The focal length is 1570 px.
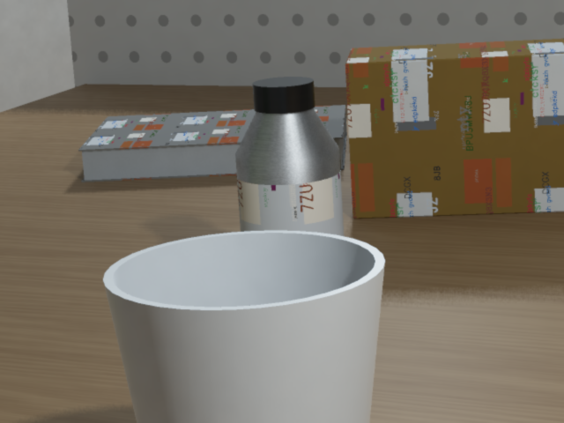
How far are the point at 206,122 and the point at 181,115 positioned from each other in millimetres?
44

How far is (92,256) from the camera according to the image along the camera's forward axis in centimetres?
90.1

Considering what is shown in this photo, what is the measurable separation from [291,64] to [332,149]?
2.224ft

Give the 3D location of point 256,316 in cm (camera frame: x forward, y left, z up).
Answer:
(45.8, 0.8, -3.1)

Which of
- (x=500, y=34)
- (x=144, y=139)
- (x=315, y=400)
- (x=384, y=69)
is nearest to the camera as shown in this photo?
(x=315, y=400)

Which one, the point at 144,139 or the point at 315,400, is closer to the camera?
the point at 315,400

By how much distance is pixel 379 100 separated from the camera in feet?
3.051

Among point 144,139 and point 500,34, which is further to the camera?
point 500,34

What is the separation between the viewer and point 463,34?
135.9cm

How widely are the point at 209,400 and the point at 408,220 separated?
481 millimetres

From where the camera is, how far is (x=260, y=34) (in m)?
1.437

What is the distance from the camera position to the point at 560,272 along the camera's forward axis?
81.5 centimetres

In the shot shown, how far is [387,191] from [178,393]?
484 millimetres

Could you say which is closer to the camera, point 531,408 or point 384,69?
point 531,408

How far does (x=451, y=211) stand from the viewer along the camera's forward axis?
0.942m

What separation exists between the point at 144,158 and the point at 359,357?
624mm

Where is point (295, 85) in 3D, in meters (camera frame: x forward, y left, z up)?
(0.752, -0.007, 0.060)

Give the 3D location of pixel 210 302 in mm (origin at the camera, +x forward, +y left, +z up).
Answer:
(541, 25, -31)

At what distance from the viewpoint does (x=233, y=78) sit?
1459mm

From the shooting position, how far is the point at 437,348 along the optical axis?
28.02 inches

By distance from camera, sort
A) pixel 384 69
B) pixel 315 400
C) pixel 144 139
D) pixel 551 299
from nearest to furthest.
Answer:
pixel 315 400
pixel 551 299
pixel 384 69
pixel 144 139

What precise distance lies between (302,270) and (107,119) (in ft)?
2.239

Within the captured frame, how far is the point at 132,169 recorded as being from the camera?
1093 mm
